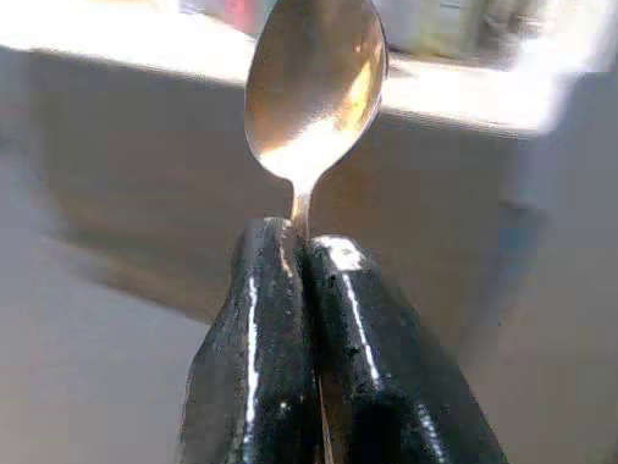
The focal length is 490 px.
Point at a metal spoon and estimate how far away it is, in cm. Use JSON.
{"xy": [315, 70], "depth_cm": 12.6}
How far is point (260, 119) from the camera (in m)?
0.128
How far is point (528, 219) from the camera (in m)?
0.283
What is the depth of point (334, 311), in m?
0.070
